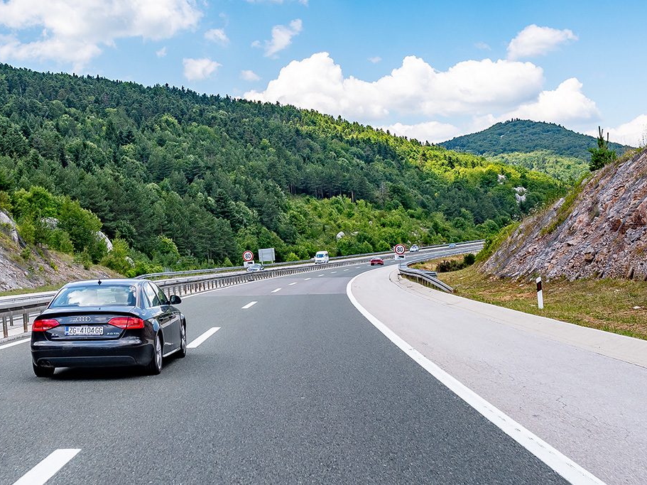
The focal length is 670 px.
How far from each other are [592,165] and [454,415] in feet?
99.2

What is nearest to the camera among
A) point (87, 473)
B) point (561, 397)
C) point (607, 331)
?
point (87, 473)

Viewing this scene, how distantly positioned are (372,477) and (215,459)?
48.0 inches

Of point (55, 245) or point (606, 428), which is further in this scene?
point (55, 245)

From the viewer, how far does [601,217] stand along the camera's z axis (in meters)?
23.6

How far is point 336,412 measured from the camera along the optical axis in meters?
6.48

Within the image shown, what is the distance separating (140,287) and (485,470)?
246 inches

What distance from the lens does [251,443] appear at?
543cm

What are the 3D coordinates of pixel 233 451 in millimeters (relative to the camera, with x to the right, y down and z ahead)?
(-698, 1615, 5208)

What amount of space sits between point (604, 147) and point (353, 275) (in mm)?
22693

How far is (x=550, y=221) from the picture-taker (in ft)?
96.5

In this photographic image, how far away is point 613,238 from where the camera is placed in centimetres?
2150

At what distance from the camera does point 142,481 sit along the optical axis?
4.50 metres

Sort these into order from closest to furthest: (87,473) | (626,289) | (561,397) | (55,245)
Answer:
(87,473)
(561,397)
(626,289)
(55,245)

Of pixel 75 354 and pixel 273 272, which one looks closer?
pixel 75 354

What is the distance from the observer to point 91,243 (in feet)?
201

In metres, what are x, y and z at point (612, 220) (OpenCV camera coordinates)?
(9.56, -0.73, 22.32)

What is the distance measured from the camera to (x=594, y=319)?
14.8 metres

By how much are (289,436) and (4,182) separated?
177 feet

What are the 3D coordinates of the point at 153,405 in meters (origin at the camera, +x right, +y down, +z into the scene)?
(-1.78, 1.71, 7.06)

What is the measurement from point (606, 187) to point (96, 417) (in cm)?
2299

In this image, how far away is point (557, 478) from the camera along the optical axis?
175 inches

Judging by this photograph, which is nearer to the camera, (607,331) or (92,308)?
(92,308)
